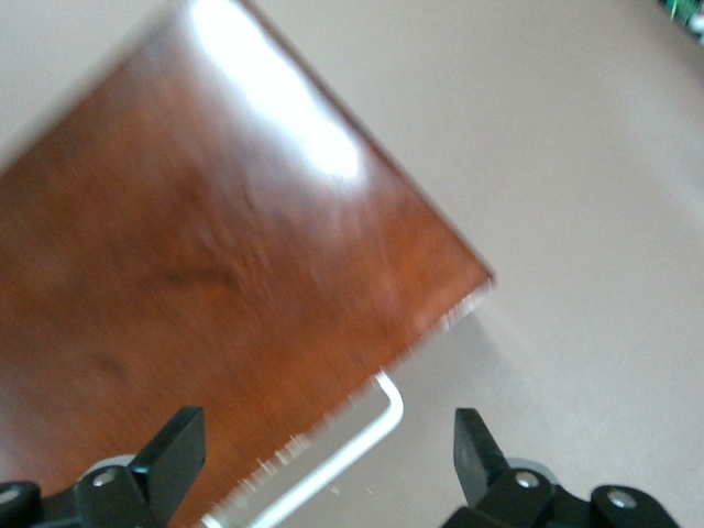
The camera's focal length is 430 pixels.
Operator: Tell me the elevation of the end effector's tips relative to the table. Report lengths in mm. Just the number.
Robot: 287
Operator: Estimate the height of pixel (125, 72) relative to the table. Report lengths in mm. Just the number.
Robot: 212
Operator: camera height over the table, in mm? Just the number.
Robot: 452
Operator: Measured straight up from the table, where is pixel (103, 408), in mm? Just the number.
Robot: 212
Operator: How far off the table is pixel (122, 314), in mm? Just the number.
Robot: 213
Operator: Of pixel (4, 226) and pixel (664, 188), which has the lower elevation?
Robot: pixel (664, 188)
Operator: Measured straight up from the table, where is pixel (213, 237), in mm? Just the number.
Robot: 213
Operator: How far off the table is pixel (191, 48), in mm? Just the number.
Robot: 213
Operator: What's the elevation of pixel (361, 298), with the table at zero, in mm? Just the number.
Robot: 213
